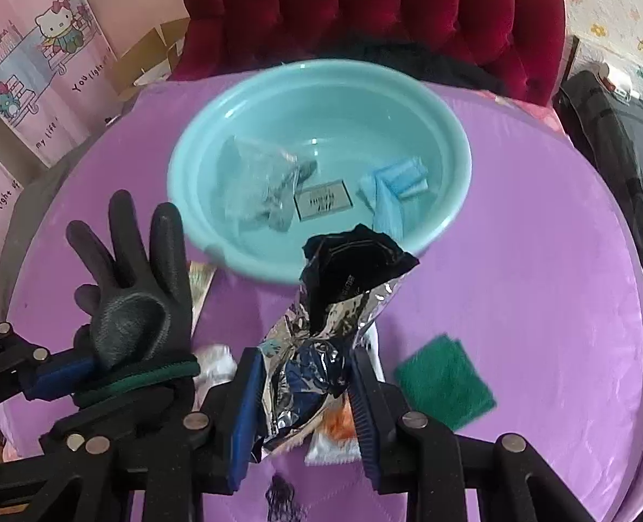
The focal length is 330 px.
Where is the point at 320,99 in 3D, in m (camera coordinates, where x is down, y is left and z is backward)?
(-0.187, -0.001, -0.354)

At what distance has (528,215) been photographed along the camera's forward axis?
318mm

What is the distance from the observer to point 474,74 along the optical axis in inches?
31.19

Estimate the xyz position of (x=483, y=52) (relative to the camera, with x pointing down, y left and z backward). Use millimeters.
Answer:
(-626, -491, -772)

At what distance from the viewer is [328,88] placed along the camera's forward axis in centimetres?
34.6

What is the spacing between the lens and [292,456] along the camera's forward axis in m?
0.244

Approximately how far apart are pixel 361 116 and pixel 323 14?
2.410 feet

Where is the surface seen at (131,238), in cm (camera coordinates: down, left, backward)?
(-1.1, 8.5, -13.3)

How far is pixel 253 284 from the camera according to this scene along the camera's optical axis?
319mm

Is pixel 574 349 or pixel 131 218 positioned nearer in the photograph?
pixel 131 218

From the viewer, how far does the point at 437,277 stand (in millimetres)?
301

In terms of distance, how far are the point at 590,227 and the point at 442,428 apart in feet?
1.242

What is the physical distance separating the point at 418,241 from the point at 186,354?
6.32 inches

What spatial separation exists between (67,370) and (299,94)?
0.352m

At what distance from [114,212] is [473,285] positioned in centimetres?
29.3

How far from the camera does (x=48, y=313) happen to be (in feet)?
1.039

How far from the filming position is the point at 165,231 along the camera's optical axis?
142mm

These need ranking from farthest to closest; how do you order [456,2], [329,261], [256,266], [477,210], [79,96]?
1. [79,96]
2. [456,2]
3. [477,210]
4. [256,266]
5. [329,261]

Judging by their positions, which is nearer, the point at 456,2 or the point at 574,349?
the point at 574,349

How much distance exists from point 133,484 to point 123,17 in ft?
5.428

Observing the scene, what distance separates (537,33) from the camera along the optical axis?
665 mm

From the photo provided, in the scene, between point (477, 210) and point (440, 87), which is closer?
point (477, 210)

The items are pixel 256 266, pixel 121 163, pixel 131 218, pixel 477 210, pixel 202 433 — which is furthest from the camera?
pixel 121 163
